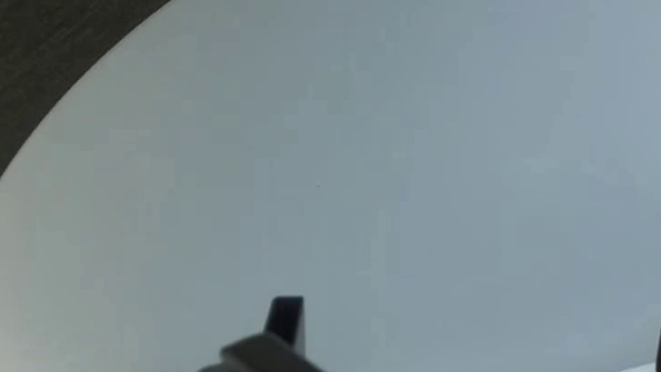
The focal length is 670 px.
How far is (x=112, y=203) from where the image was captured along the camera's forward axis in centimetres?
41.2

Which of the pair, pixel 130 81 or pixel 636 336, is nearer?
pixel 130 81

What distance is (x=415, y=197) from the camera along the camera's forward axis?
396 millimetres

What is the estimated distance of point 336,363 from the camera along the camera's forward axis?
45.2 centimetres

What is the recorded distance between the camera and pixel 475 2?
0.347 metres

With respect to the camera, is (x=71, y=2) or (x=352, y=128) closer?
(x=352, y=128)

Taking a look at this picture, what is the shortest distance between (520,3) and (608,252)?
6.38 inches

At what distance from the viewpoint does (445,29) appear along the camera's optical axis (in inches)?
13.92

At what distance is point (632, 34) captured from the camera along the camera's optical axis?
34.6 centimetres

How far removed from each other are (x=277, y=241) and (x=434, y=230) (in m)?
0.097

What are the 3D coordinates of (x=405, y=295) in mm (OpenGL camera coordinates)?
(49, -70, -425)

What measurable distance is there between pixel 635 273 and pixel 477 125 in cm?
14.1

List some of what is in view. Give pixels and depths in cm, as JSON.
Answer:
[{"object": "round white table", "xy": [319, 168], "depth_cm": 39.3}]

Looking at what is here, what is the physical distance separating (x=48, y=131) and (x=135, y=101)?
57 mm

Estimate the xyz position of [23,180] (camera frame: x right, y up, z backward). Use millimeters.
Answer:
(-183, 3, -408)

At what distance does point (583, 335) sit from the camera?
0.424 m

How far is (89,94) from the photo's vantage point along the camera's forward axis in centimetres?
38.1

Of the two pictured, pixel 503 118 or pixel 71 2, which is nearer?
pixel 503 118
